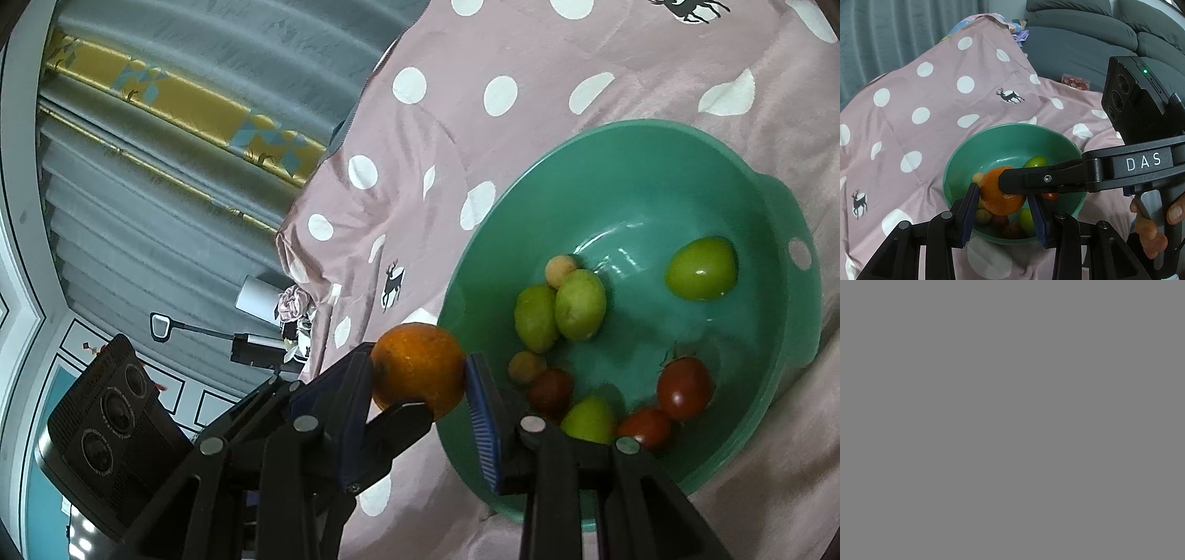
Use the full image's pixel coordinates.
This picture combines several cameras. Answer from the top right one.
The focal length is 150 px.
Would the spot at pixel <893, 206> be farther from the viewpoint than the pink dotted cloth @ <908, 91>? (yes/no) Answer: No
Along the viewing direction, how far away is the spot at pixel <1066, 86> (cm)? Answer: Approx. 57.1 centimetres
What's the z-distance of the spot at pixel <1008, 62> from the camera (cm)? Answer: Approx. 55.1 centimetres
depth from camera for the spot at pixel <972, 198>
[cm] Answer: Approx. 9.4 centimetres
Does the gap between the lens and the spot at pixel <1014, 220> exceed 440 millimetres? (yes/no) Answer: No
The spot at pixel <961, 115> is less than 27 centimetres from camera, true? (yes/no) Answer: No
